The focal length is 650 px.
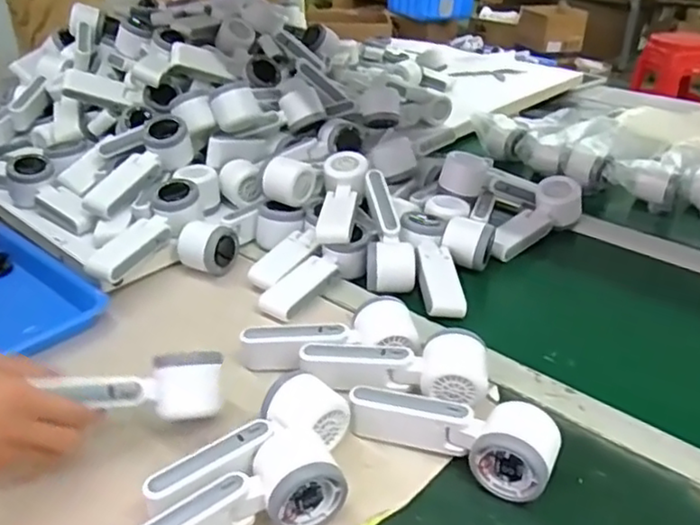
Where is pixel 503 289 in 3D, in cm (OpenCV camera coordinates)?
(20.3, 3.5, 85.6)

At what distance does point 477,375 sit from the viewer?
571 mm

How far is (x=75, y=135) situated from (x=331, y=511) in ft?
2.369

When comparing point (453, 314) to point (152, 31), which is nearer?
point (453, 314)

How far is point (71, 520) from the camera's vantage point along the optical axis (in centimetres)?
49.1

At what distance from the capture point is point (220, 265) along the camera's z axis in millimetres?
769

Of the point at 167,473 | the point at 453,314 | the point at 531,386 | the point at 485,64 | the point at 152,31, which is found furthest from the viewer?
the point at 485,64

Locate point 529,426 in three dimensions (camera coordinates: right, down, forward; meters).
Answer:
(0.139, 0.127, 0.504)

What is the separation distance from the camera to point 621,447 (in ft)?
1.754

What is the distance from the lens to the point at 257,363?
0.636 metres

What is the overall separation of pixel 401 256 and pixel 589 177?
1.342 ft

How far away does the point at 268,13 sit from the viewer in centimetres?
113.2

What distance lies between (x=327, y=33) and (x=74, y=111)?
0.506m

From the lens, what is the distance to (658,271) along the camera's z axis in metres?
1.536

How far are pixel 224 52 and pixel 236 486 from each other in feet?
2.650

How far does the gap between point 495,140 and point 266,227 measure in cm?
47.4

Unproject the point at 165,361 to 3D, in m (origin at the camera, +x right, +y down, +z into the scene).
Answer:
(-0.154, 0.082, 0.541)

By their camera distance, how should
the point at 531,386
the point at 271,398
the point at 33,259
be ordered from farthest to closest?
1. the point at 33,259
2. the point at 531,386
3. the point at 271,398

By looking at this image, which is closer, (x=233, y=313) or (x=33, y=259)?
(x=233, y=313)

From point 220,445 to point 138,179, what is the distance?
440 mm

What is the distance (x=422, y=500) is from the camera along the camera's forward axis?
1.640ft

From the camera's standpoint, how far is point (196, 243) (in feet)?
2.554

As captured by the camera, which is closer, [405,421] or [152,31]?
[405,421]
